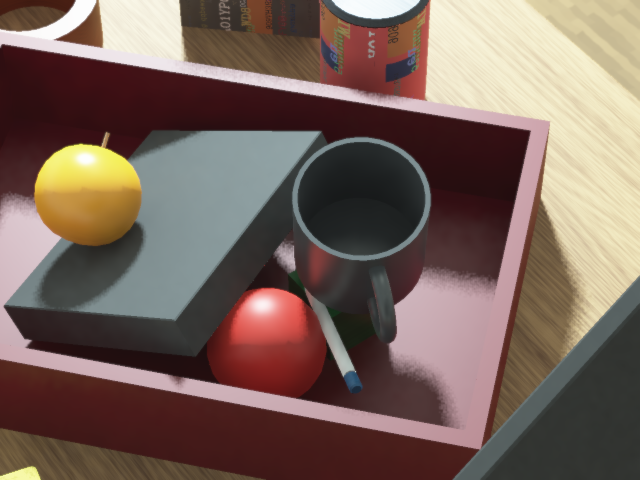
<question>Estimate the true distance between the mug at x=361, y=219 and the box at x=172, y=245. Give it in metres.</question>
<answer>approx. 0.12 m</answer>
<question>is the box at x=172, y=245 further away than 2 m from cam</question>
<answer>no</answer>
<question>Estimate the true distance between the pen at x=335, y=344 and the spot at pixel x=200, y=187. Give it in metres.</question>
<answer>approx. 0.15 m</answer>
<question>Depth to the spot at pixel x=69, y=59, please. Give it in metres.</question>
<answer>approx. 1.32 m</answer>
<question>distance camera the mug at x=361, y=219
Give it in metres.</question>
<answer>approx. 1.23 m</answer>
